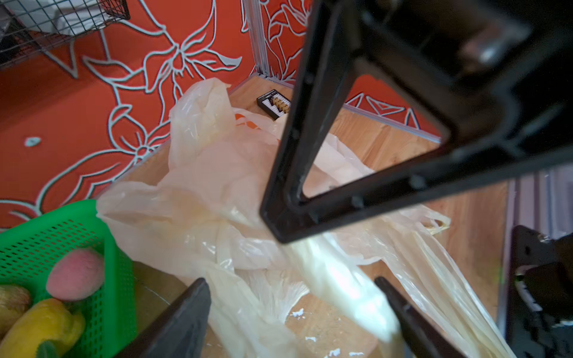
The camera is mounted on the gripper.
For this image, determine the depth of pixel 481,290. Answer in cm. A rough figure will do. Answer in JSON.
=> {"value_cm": 30}
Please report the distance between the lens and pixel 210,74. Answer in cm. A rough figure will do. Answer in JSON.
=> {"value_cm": 59}
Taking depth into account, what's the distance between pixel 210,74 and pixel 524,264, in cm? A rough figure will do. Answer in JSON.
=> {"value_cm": 77}
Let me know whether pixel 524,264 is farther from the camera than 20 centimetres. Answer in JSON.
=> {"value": true}
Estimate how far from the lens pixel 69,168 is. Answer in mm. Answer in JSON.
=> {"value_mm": 405}
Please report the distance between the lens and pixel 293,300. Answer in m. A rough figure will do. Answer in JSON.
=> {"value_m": 0.31}
